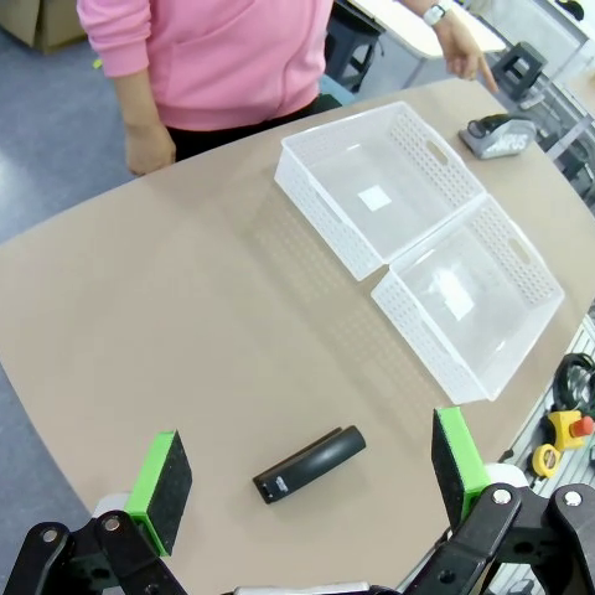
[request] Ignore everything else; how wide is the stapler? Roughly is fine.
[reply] 3 centimeters
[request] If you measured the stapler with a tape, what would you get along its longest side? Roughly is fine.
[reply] 12 centimeters
